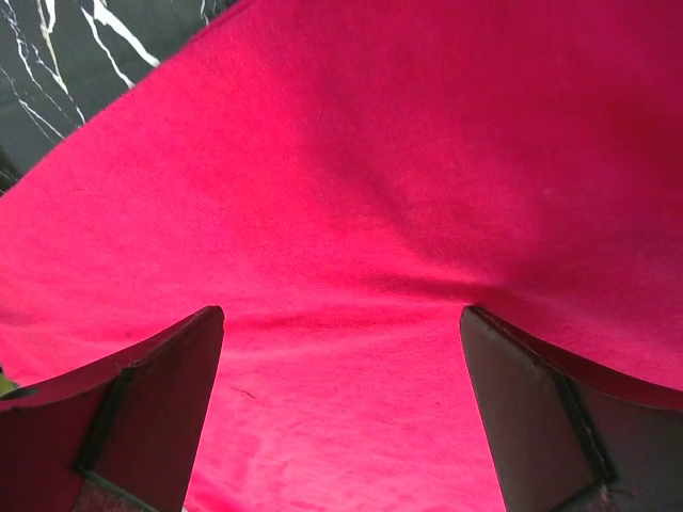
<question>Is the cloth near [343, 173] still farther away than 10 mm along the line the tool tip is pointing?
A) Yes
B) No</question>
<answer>A</answer>
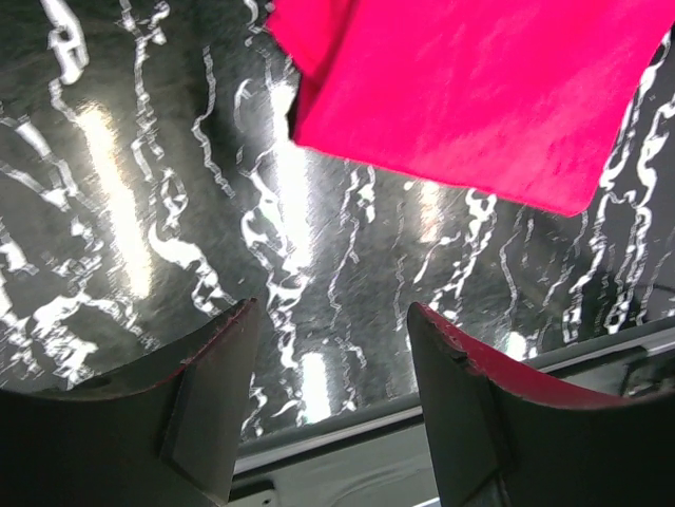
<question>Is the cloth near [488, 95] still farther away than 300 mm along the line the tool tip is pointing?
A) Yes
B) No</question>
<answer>B</answer>
